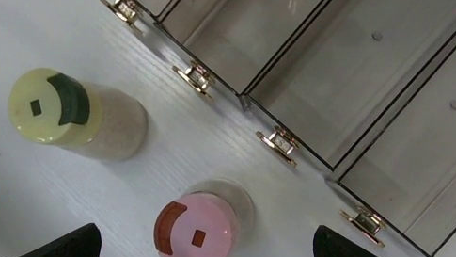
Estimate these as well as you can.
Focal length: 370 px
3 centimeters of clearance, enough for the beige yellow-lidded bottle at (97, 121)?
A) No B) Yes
A
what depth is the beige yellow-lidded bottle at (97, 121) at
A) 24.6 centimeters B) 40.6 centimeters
A
